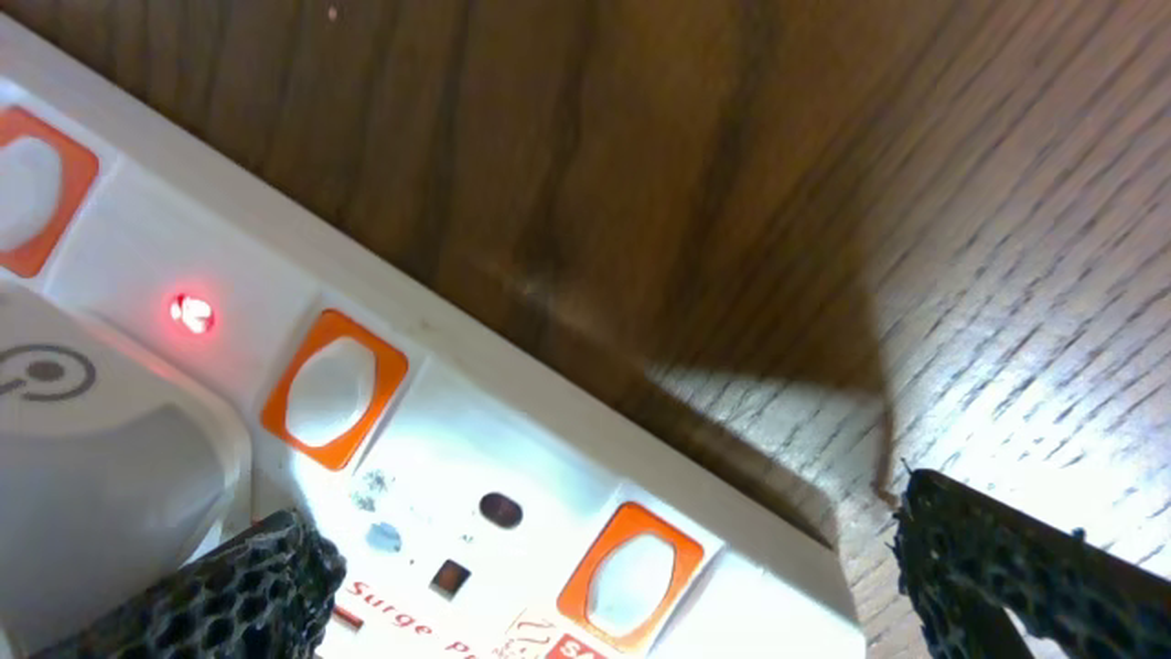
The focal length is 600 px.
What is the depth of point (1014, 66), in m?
0.076
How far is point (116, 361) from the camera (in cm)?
7.3
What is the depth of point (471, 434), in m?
0.088
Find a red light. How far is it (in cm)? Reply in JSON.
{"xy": [193, 313], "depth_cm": 8.6}
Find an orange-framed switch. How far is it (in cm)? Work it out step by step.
Pixel: (332, 396)
Edge pixels: (298, 450), (370, 333)
Apparent size = √((370 − 298)² + (450 − 333)²) = 137 px
True size ≈ 2.1 cm
Distance = focal length × true size ÷ apparent size = 600 × 2.1 ÷ 137 = 9.2 cm
